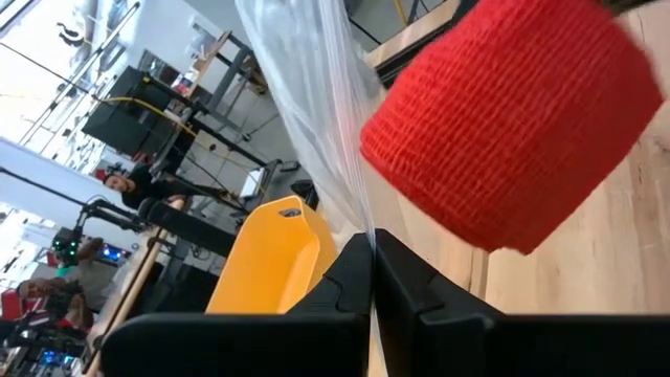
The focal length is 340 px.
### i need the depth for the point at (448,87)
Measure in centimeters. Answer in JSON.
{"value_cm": 7.3}

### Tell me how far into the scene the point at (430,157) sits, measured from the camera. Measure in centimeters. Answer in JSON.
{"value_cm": 7.5}

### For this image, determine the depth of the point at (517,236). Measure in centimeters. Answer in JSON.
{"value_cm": 8.0}

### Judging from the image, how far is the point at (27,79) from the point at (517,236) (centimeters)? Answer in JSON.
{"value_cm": 453.6}

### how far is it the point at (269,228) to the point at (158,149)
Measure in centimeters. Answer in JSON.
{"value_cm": 231.7}

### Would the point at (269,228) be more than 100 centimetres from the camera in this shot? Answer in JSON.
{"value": false}

